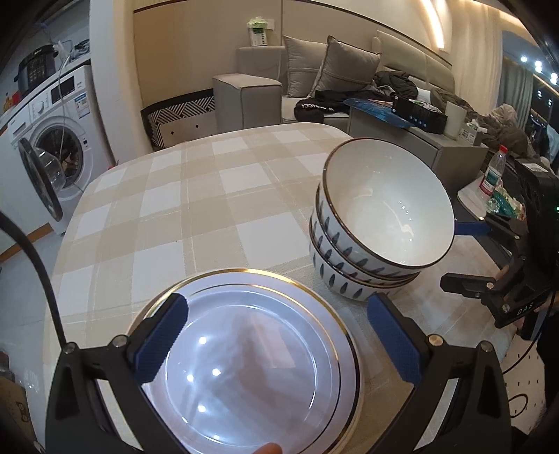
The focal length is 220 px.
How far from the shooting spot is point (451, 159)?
19.70 inches

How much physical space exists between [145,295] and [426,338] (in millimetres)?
247

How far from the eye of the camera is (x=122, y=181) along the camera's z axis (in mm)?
364

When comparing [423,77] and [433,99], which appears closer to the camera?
[433,99]

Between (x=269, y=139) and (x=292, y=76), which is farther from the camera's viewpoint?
(x=292, y=76)

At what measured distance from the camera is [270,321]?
162 mm

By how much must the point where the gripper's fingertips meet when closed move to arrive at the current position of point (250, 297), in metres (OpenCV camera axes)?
(-0.022, 0.020, 0.041)

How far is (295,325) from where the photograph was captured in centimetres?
15.7

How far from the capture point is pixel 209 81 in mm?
1163

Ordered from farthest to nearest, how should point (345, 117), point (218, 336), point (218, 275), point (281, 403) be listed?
point (345, 117) > point (218, 275) > point (218, 336) > point (281, 403)

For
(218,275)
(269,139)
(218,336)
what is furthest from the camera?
(269,139)

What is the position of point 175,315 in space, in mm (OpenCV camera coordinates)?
(-51, 41, 92)

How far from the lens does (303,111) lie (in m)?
0.861

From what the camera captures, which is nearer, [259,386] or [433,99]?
[259,386]

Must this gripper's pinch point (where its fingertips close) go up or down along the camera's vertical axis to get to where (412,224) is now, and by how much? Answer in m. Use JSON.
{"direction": "up", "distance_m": 0.041}

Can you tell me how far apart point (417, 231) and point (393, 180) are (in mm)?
51

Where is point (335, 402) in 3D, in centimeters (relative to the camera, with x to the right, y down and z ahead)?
(4.1, 12.0, 11.2)

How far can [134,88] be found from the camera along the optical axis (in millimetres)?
855

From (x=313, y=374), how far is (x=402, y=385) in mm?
96

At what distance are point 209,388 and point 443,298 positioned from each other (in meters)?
0.271

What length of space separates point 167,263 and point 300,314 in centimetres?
16.7

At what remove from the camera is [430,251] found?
0.134 meters

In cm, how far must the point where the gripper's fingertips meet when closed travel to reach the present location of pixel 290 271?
9.9

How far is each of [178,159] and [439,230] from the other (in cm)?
46.9

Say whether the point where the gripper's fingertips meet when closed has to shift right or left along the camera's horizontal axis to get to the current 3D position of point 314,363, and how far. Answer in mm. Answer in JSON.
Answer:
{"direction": "right", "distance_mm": 28}

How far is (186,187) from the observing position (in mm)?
337

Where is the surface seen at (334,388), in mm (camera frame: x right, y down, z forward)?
(41, 112, 120)
